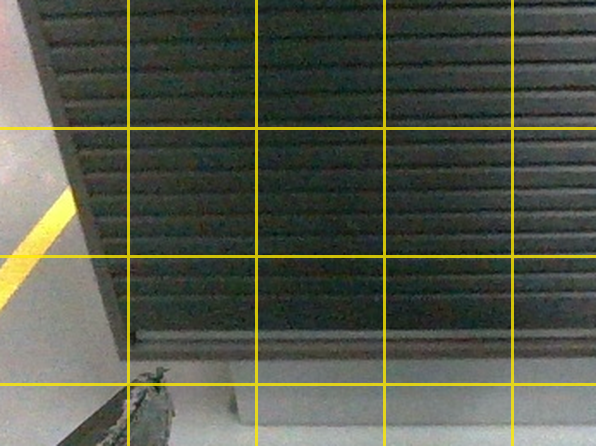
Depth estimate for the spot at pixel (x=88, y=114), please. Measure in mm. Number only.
596

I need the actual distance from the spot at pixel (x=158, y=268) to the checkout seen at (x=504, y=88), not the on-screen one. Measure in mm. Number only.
355

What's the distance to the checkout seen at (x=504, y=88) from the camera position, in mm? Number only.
531

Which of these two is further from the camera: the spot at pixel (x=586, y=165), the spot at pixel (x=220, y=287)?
spot at pixel (x=220, y=287)

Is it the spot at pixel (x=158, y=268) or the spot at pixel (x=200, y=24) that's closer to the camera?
spot at pixel (x=200, y=24)

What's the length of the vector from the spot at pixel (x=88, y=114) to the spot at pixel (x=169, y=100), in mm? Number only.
71

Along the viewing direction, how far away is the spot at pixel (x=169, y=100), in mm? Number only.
580

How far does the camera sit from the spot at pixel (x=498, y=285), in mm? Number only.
618

